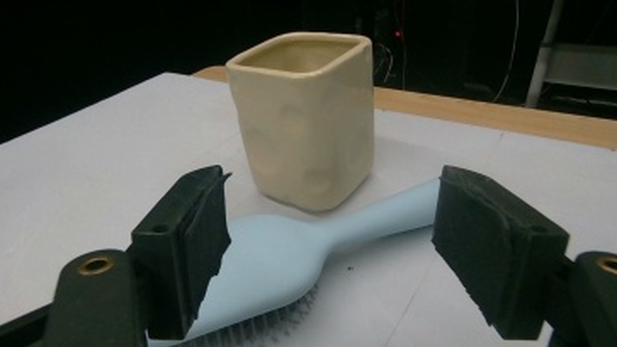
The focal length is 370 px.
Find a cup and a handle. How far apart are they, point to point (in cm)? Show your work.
Cup: pixel (301, 77), depth ≈ 20.8 cm
Handle: pixel (403, 213), depth ≈ 22.9 cm
Gap across the image ≈ 10.1 cm
Depth gap = 22.9 − 20.8 = 2.1 cm
Straight-line distance = √(gap across the image² + depth gap²) = √(10.1² + 2.1²) = 10.3 cm
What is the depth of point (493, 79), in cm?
153.2
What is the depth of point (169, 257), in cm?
7.1
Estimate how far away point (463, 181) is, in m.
0.094
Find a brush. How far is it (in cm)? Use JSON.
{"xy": [281, 247], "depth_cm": 19.8}
